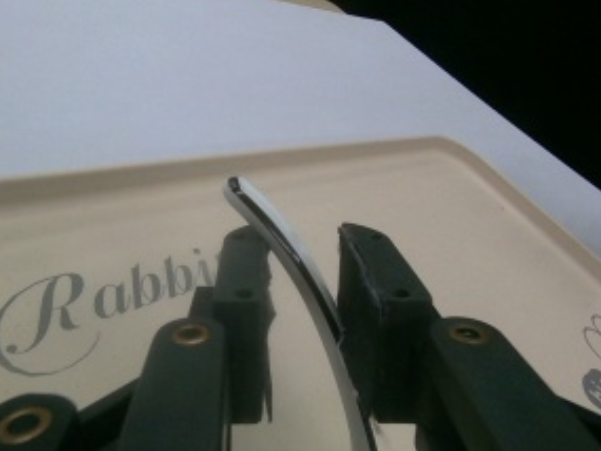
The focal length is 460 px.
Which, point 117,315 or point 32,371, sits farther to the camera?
point 117,315

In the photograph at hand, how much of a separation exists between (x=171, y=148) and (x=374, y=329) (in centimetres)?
16.8

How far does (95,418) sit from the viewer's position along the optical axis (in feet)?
0.20

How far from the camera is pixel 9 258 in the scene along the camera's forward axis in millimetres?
136

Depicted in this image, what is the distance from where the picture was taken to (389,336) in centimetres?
7.7

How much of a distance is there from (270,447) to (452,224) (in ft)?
0.66

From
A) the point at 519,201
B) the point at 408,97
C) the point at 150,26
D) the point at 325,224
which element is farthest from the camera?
the point at 408,97

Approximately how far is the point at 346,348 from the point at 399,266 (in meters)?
0.02

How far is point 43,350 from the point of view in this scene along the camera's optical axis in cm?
12.2

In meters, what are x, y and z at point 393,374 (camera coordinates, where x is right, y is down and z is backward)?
(0.016, 0.025, -0.079)

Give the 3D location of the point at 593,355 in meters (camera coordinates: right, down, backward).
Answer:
(0.159, 0.071, -0.262)

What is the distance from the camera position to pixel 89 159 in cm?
18.7

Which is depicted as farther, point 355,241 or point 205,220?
point 205,220

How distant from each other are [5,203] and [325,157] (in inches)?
6.67

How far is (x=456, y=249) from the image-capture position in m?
0.27

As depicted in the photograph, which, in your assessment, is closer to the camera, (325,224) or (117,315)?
(117,315)

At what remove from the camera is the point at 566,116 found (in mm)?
1081

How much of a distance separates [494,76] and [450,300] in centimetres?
107.6

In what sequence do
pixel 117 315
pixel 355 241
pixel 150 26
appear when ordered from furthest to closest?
pixel 150 26 → pixel 117 315 → pixel 355 241

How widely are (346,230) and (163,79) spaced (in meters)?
0.20

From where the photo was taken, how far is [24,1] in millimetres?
250

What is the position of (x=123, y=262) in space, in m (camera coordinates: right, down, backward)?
(-0.062, 0.013, -0.155)

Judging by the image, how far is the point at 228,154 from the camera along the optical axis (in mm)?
215
